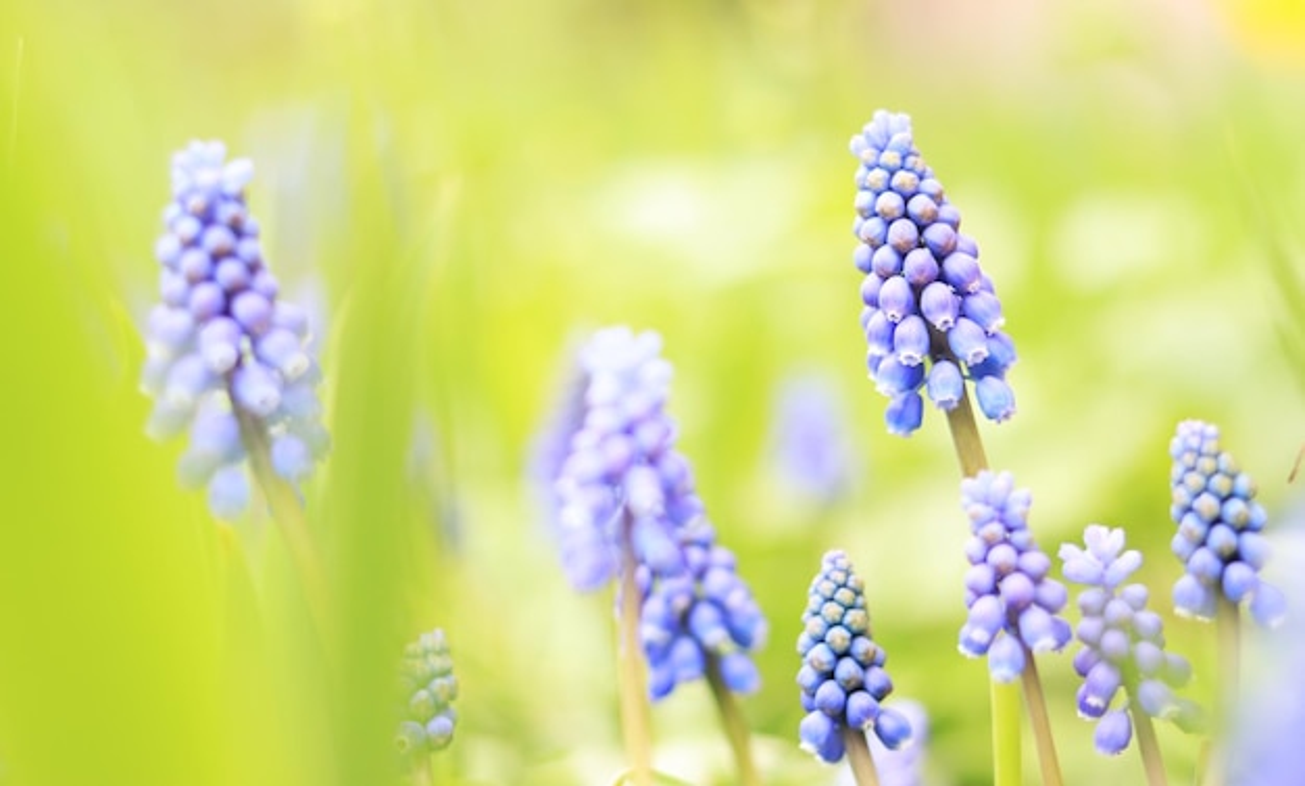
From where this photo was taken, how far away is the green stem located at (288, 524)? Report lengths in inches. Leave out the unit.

12.0

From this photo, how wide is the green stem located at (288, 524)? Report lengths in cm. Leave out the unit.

0.3

